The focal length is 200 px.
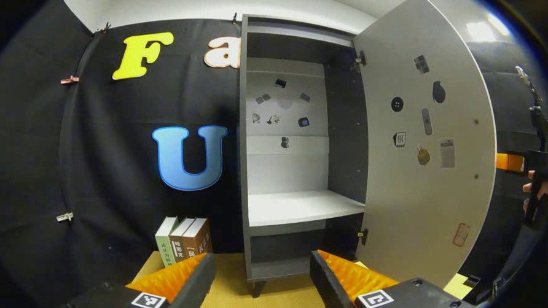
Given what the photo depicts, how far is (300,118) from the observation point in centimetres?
77.4

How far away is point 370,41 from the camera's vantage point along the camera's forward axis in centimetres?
44.3

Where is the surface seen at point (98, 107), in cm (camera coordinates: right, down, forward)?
(-76.9, -25.7, 58.8)

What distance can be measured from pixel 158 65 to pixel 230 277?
3.498 ft

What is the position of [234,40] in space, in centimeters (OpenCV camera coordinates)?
(-19.5, -68.4, 86.3)

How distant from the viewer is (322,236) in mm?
682

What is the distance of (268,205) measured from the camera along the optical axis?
570mm

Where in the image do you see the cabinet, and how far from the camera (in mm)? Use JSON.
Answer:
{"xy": [298, 154], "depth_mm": 765}

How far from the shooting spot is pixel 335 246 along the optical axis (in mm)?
591

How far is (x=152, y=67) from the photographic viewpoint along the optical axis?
69.7 centimetres

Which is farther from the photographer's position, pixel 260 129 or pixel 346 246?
pixel 260 129

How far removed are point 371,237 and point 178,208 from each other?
753mm

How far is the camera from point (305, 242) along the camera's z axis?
0.64 meters

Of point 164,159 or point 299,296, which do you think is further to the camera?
point 164,159

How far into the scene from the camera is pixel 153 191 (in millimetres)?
710

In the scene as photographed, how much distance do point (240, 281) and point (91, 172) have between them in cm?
81.2

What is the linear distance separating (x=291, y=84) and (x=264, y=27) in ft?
1.09

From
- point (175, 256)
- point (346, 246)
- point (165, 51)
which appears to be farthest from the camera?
point (165, 51)
